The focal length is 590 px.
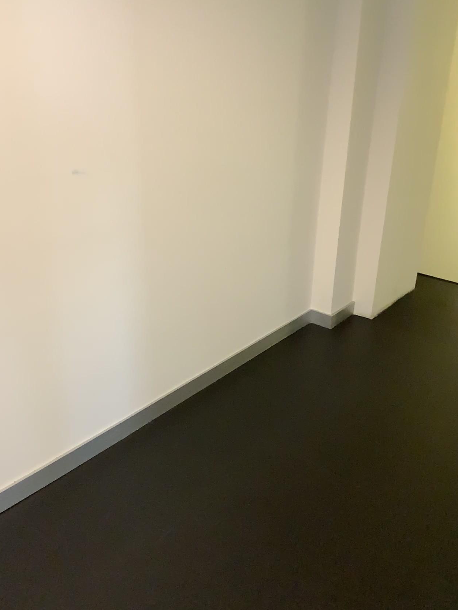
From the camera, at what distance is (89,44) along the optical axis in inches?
68.3

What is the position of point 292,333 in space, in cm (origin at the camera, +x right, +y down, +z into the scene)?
(34, 15, 316)

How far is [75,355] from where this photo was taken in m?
2.03

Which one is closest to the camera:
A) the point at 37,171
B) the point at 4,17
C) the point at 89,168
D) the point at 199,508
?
the point at 4,17

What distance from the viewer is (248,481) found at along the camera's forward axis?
6.93 ft

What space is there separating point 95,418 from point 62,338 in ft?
1.28

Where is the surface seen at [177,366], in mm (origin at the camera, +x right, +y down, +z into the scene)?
(-220, 260, 2491)

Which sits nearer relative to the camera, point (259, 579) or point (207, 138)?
point (259, 579)

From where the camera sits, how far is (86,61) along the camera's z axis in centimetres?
174

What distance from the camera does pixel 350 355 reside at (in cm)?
297

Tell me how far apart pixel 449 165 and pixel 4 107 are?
3.24 meters

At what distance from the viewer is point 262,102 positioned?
244 cm

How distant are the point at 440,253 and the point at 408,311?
1.13m

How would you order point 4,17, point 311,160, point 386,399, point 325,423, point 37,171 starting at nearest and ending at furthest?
1. point 4,17
2. point 37,171
3. point 325,423
4. point 386,399
5. point 311,160

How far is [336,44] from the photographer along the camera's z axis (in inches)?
105

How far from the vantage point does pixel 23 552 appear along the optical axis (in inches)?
70.4

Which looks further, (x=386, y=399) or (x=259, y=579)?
(x=386, y=399)

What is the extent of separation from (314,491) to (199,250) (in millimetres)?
1035

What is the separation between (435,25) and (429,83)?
0.28 metres

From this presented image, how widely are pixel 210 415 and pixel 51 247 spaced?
1.04 m

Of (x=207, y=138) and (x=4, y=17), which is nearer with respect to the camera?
(x=4, y=17)

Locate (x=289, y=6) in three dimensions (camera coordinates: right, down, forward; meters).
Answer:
(0.25, -1.22, 2.41)

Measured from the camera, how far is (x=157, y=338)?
2351mm
